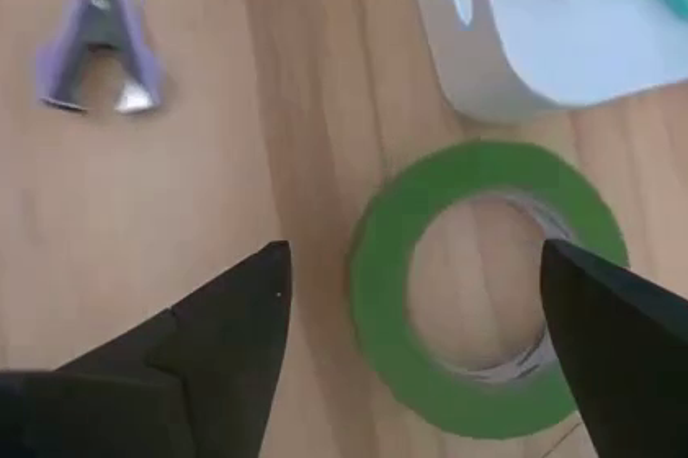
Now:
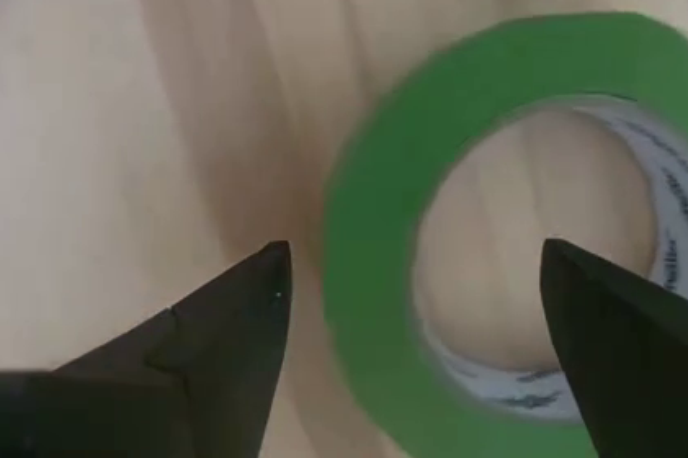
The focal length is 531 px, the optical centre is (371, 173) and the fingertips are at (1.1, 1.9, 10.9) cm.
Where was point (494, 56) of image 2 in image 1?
[459, 159]
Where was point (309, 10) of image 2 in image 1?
[355, 124]
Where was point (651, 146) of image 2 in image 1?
[549, 223]
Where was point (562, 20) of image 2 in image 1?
[496, 144]
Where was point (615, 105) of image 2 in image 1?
[527, 197]
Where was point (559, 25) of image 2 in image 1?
[494, 146]
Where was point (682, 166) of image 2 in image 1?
[566, 237]
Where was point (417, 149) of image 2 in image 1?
[415, 206]
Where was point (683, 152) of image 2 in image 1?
[566, 229]
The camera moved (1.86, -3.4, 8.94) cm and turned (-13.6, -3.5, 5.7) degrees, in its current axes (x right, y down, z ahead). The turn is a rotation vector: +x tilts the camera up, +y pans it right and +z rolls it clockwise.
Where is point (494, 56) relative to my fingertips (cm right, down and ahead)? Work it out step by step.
Same point in image 1: (459, 159)
Lens distortion: small
Without the rotation = (459, 159) rotated by (13.6, 3.5, -5.7) degrees = (488, 18)
Shift in y = 18 - 56 = -38 px
Pixels from centre = 18 - 173 = -155 px
Depth = (focal length * move down - pixels from centre * move ahead) / shift = (531 * (-3.4) - (-155) * 8.94) / (-38) = (-1805.4 - (-1385.7)) / (-38) = -419.7 / (-38) = 11.0 cm
Right of the camera = (x - centre x) * depth / focal length = (494 - 371) * 11.0 / 531 = 2.5 cm
Down from the camera = (y - centre y) * depth / focal length = (56 - 173) * 11.0 / 531 = -2.4 cm
Offset = (right, down, depth) - fingertips = (2.5, -2.4, 11.0) - (1.1, 1.9, 10.9) = (1.4, -4.3, 0.1) cm
Is that point where the fingertips would close? no
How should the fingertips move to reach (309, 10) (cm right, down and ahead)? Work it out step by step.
Same point in image 1: (355, 124)
Lens distortion: small
Without the rotation = (355, 124) rotated by (13.6, 3.5, -5.7) degrees = (376, -8)
Shift in x = 376 - 309 = 67 px
Pixels from centre = 376 - 371 = 5 px
Depth = (focal length * move right - pixels from centre * move ahead) / shift = (531 * 1.86 - 5 * 8.94) / 67 = (987.66 - 44.7) / 67 = 942.96 / 67 = 14.1 cm
Right of the camera = (x - centre x) * depth / focal length = (309 - 371) * 14.1 / 531 = -1.6 cm
Down from the camera = (y - centre y) * depth / focal length = (10 - 173) * 14.1 / 531 = -4.3 cm
Offset = (right, down, depth) - fingertips = (-1.6, -4.3, 14.1) - (1.1, 1.9, 10.9) = (-2.7, -6.2, 3.2) cm
Is that point where the fingertips would close? no
